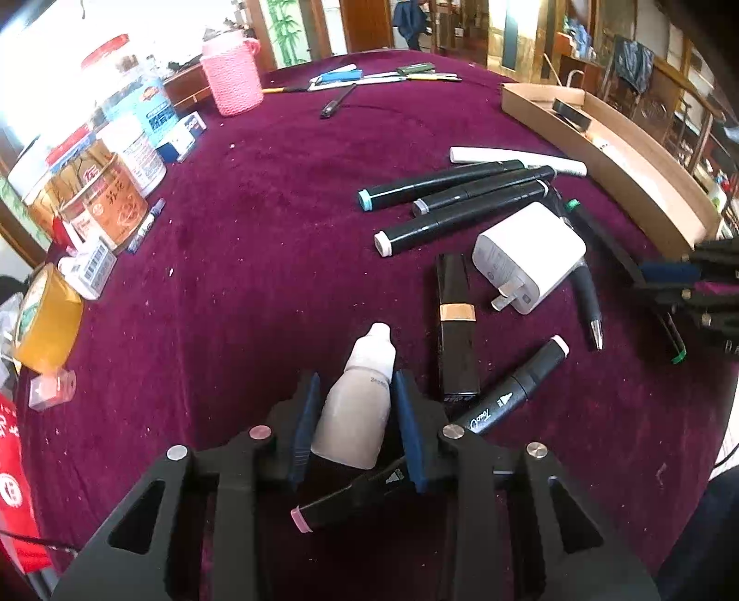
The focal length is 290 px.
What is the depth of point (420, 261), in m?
0.161
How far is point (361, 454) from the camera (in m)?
0.093
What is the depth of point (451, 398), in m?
0.110
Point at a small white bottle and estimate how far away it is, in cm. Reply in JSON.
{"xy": [350, 431], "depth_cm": 9.5}
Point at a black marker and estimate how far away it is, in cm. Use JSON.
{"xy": [404, 191], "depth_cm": 18.0}
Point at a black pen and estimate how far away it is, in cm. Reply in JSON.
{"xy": [332, 107], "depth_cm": 28.7}
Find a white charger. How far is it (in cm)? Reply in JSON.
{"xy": [527, 253], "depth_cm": 12.4}
